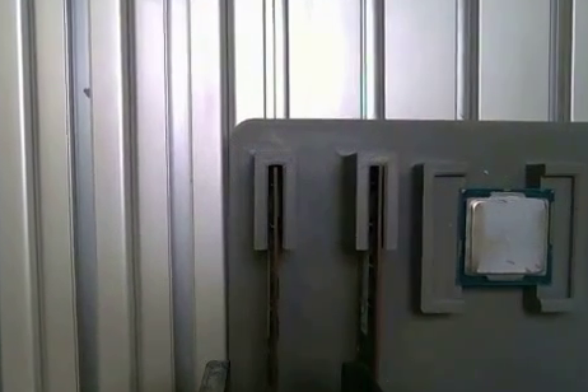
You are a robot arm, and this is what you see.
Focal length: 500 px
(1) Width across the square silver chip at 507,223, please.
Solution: Approx. 3.3 centimetres
